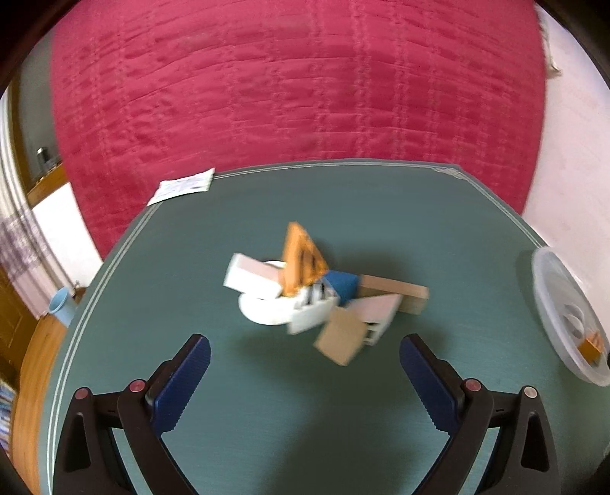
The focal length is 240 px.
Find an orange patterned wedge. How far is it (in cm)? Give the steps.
Pixel: (301, 259)
Edge pixels: (282, 258), (327, 264)
Size in the image = sqrt((327 - 282)^2 + (264 - 258)^2) = 45 px
True size: about 3.5 cm
Distance from the camera = focal length * true size / size in the image = 240 * 3.5 / 45 = 18.7 cm
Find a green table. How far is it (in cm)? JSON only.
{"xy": [267, 419], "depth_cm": 14.1}
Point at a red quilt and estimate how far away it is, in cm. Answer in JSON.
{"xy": [297, 95], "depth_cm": 42.9}
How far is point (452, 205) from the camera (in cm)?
34.3
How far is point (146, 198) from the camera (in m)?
0.529
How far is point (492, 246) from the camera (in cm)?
26.2
